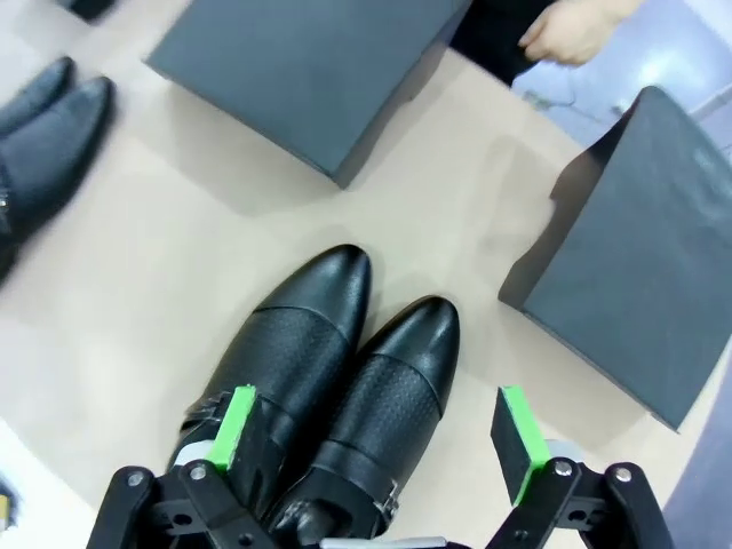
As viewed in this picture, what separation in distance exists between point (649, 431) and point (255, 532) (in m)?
0.416

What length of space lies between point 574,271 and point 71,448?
461 millimetres

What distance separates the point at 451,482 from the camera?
0.319m

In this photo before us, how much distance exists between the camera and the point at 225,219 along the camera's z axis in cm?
33.9

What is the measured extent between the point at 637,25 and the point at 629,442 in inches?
78.59

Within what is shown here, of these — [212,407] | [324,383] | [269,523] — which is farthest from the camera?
[324,383]

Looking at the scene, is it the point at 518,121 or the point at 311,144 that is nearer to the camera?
the point at 311,144

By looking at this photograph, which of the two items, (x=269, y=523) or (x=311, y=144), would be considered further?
(x=311, y=144)

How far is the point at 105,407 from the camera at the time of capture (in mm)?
305

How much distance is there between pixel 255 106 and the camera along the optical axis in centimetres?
28.7

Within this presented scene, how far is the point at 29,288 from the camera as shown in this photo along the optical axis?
0.313 metres

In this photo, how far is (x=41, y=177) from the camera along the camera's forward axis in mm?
290

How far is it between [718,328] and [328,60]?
405 mm

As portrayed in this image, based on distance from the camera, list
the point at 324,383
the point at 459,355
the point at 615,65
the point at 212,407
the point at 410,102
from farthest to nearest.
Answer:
the point at 615,65
the point at 410,102
the point at 459,355
the point at 324,383
the point at 212,407

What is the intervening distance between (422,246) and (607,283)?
15.6 cm

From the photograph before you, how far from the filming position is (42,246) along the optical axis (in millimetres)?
320

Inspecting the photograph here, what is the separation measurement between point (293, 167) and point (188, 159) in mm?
100

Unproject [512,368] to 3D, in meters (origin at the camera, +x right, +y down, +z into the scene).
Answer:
(0.126, 0.074, 0.337)

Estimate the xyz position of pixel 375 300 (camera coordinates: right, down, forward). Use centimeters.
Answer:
(0.7, 1.4, 33.8)

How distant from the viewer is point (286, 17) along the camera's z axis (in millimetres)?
283

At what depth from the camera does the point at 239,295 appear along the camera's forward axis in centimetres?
33.0

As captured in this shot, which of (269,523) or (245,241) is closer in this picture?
(269,523)

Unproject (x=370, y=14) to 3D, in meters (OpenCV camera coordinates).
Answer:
(0.002, -0.213, 0.280)
